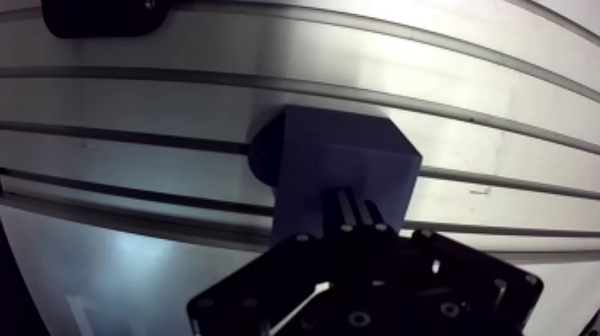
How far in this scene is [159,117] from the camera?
9.21 inches

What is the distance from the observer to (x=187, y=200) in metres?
0.267

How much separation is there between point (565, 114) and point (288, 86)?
243 millimetres

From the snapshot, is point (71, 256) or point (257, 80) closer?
point (257, 80)

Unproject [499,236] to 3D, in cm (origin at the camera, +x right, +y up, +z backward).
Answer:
(20.3, -6.2, -27.9)

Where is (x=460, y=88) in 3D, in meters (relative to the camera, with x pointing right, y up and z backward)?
(0.126, 0.061, -0.221)

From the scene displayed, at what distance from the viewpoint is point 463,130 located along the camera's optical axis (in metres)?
0.235

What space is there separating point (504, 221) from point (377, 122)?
0.171 metres

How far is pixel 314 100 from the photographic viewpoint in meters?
0.229

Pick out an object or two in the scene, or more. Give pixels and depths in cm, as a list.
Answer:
- blue-violet block (344, 161): 17.0 cm

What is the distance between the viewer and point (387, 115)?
23.3 cm

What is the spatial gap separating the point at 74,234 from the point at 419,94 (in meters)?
0.313

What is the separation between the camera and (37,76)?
22.1 centimetres

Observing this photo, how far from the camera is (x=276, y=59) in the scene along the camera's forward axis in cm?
21.7

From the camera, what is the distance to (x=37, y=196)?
0.267 meters

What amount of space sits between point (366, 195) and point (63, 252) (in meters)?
0.289

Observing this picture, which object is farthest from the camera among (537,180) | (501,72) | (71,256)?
(71,256)

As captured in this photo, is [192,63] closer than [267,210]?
Yes
